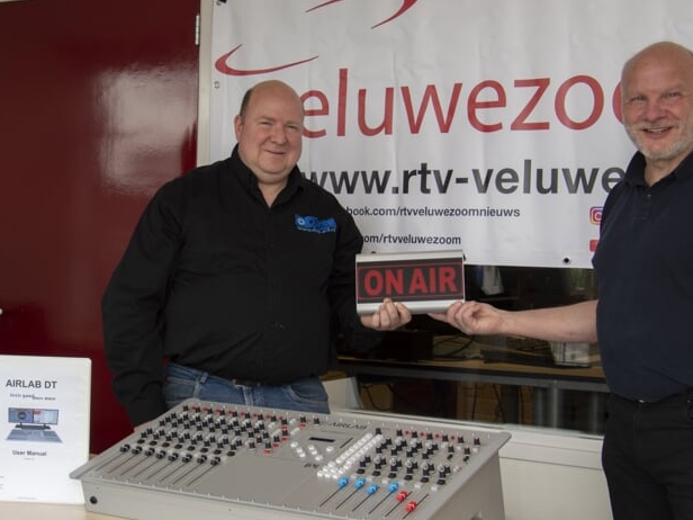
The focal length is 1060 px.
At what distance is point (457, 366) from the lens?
3.44 meters

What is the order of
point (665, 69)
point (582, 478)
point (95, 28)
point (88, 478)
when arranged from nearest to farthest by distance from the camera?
point (88, 478) → point (665, 69) → point (582, 478) → point (95, 28)

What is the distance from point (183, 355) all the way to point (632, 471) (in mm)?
1137

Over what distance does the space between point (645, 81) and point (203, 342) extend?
49.0 inches

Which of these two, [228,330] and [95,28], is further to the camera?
[95,28]

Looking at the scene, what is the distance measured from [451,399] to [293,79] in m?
1.16

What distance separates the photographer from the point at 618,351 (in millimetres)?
2467

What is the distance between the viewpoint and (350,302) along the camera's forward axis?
2934 mm

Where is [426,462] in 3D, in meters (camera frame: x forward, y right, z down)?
(1.92, 0.14, 0.36)

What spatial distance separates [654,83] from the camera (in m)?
2.51

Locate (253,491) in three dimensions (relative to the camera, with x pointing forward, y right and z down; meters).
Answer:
(1.88, -0.17, 0.41)

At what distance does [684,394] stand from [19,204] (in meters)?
2.69

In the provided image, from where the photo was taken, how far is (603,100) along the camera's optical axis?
3.11 m

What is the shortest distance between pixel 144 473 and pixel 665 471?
114 cm

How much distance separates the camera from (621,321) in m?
2.47

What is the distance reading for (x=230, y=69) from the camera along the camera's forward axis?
362 cm

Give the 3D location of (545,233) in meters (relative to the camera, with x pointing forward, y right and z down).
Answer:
(3.19, 0.58, -0.08)

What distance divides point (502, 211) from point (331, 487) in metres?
1.57

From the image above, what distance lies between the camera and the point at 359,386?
3.59 metres

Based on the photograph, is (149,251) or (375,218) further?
(375,218)

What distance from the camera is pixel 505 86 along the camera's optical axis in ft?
10.6

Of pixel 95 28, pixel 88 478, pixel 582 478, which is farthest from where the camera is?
pixel 95 28

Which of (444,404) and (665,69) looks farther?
(444,404)
